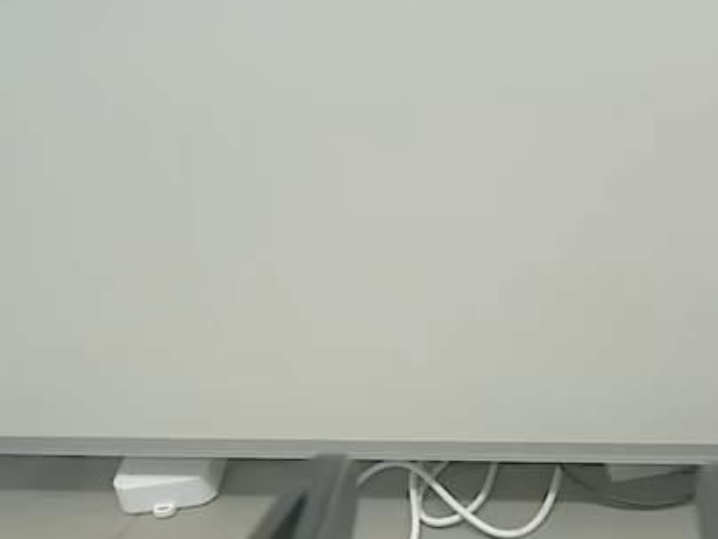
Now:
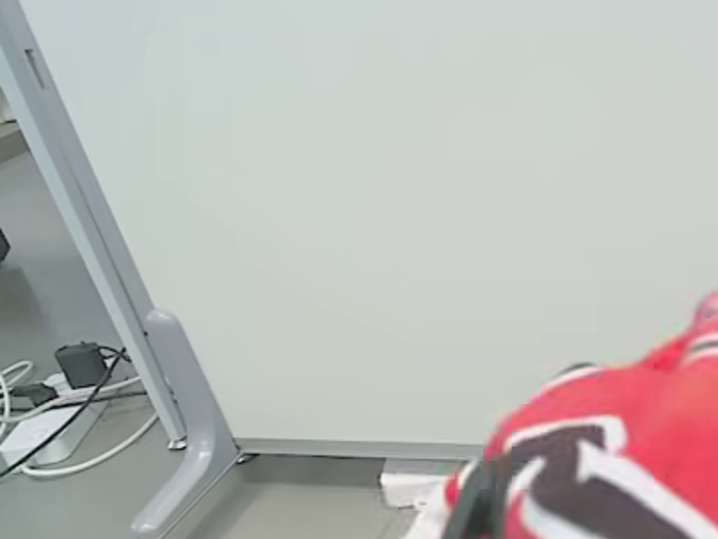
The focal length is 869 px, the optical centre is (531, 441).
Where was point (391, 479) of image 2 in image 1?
[127, 481]
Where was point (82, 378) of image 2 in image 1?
out of view
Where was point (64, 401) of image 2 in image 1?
out of view
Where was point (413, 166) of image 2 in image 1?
[115, 108]
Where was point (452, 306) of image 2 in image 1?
[177, 277]
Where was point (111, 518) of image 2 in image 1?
out of view
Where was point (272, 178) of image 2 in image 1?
out of view
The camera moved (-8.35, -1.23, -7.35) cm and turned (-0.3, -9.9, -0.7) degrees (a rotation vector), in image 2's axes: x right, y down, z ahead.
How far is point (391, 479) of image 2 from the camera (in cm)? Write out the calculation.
Same point in image 1: (127, 481)
Lens distortion: small
With the camera's turn undone = (127, 481) rotated by (0.3, 9.9, 0.7) degrees = (297, 470)
Shift in x = 297 − 391 = -94 px
Pixels from centre = 297 − 531 = -234 px
Depth = (focal length × move right − pixels from centre × move ahead) / shift = (869 × (-8.35) − (-234) × (-7.35)) / (-94) = (-7256.15 − 1719.9) / (-94) = -8976.05 / (-94) = 95.5 cm
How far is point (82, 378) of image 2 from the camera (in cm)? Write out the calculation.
Same point in image 1: out of view, so can't triangulate
Depth ≈ 130.6 cm
